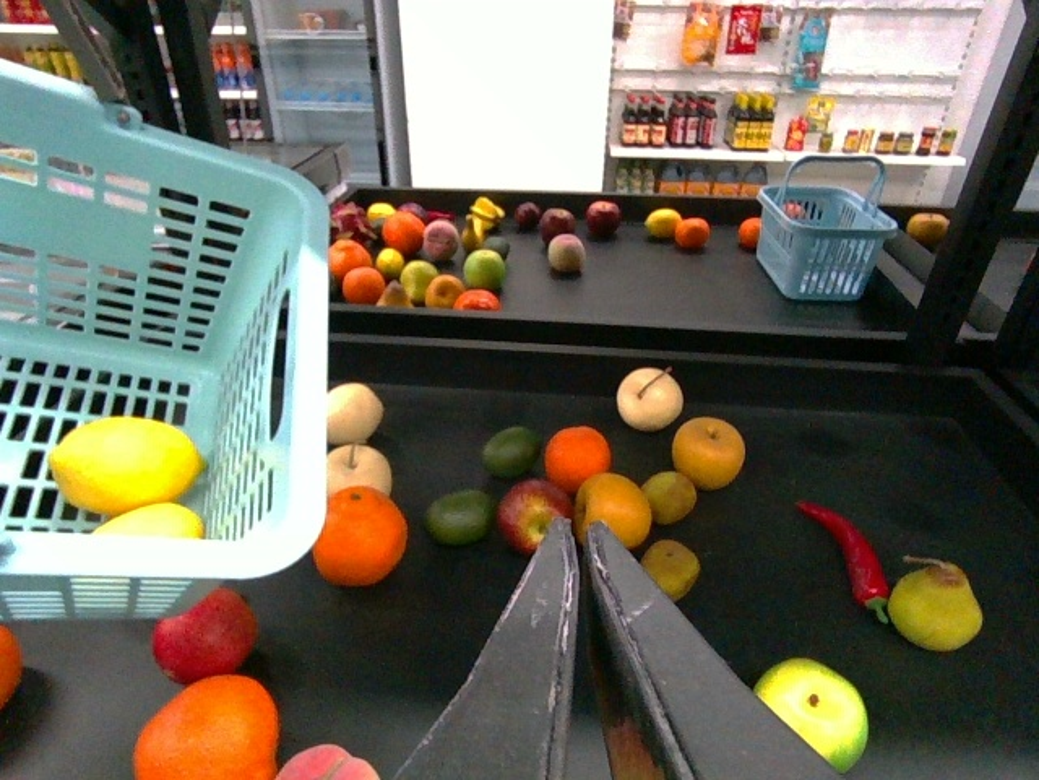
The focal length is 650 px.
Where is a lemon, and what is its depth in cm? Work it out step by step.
Location: (114, 463)
Edges: (114, 416), (138, 506)
Size in pixels = sqrt((138 - 114)^2 + (506 - 416)^2) = 93 px
Real size: about 6.7 cm
Depth = focal length * real size / size in pixels = 650 * 6.7 / 93 = 46.8 cm
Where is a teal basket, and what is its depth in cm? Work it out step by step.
Location: (823, 234)
Edges: (762, 229), (896, 229)
Size in pixels = 896 - 762 = 134 px
Real size: about 27.6 cm
Depth = focal length * real size / size in pixels = 650 * 27.6 / 134 = 133.9 cm
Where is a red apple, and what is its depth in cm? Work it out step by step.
Location: (531, 502)
Edges: (504, 537), (557, 487)
Size in pixels = sqrt((557 - 504)^2 + (537 - 487)^2) = 73 px
Real size: about 7.8 cm
Depth = focal length * real size / size in pixels = 650 * 7.8 / 73 = 69.5 cm
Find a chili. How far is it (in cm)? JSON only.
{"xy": [870, 592], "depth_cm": 64.5}
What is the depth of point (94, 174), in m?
0.407
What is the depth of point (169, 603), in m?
0.381
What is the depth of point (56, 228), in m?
0.426
